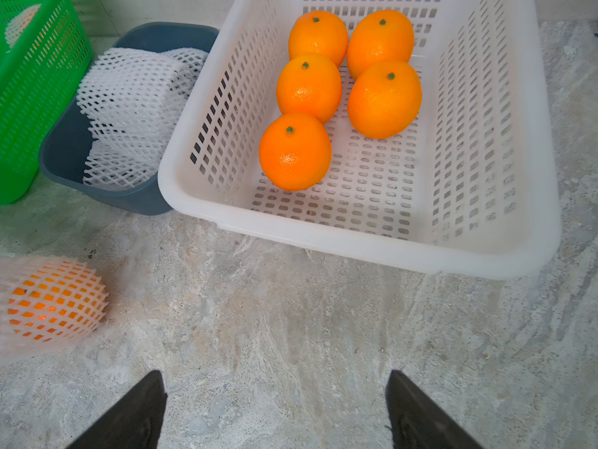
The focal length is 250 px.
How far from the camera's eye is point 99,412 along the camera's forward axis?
21.2 centimetres

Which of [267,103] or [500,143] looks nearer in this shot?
[500,143]

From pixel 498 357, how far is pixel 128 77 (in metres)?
0.43

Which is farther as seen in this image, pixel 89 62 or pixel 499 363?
pixel 89 62

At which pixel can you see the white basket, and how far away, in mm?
[351,249], 165 mm

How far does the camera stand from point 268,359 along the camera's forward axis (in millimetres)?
231

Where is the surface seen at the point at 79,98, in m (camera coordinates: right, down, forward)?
(-0.239, -0.128, 0.255)

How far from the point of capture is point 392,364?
0.23m

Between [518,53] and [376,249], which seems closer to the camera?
[376,249]

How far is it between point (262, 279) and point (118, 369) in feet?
0.55

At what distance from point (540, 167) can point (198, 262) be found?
290 millimetres

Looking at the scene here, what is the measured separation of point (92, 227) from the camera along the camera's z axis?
291 mm

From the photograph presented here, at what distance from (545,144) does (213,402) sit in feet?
1.03

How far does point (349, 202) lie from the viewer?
287 millimetres

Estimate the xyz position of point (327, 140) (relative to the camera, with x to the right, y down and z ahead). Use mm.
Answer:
(26, -77, 262)

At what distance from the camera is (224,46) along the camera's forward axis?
0.800ft

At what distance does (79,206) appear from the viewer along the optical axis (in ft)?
1.00

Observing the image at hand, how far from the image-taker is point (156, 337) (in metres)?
0.24
